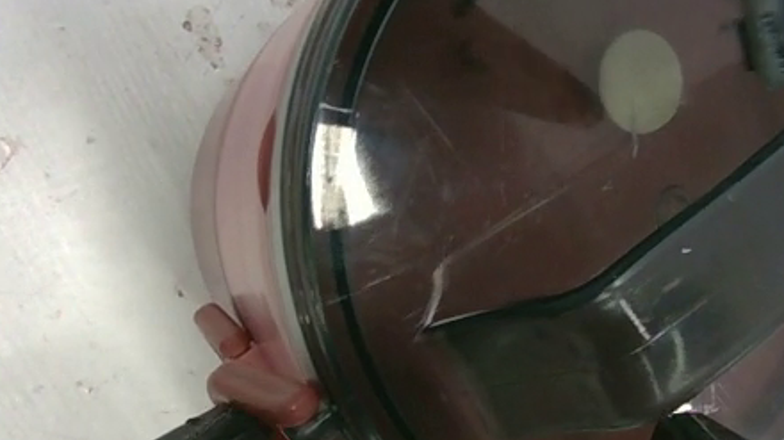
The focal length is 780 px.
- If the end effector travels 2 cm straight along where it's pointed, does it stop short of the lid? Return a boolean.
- True
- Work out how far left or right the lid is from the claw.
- 1.6 cm right
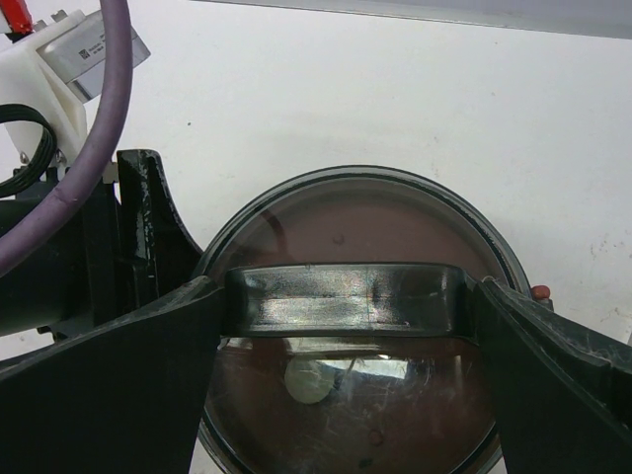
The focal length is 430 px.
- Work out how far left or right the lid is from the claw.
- 0.8 cm left
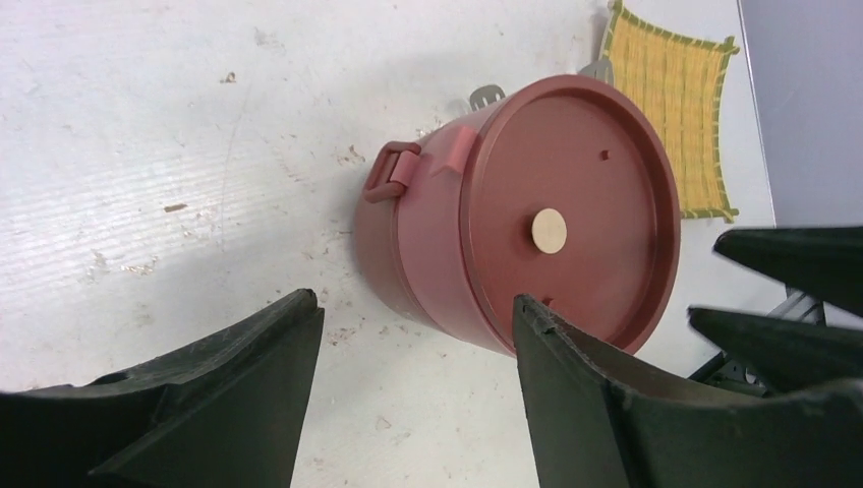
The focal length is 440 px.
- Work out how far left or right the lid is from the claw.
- 7.4 cm right
